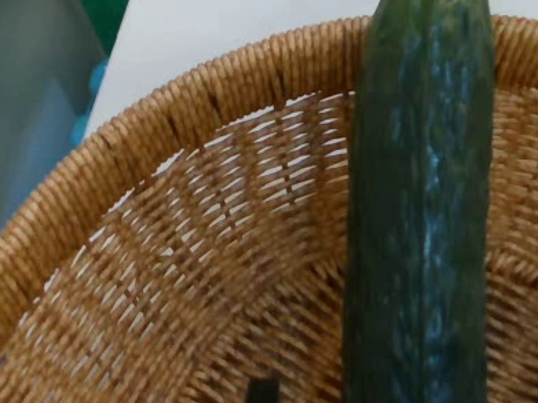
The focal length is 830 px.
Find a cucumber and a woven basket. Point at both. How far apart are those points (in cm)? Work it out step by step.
Cucumber: pixel (420, 257), depth: about 21.4 cm
Woven basket: pixel (113, 340), depth: about 27.3 cm
Offset in the image plane: about 9.6 cm
Depth offset = 27.3 - 21.4 = 5.9 cm
Straight-line distance = sqrt(offset in the image plane^2 + depth offset^2) = sqrt(9.6^2 + 5.9^2) = 11.3 cm
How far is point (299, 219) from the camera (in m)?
0.295
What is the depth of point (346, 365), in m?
0.226
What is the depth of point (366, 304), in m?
0.220
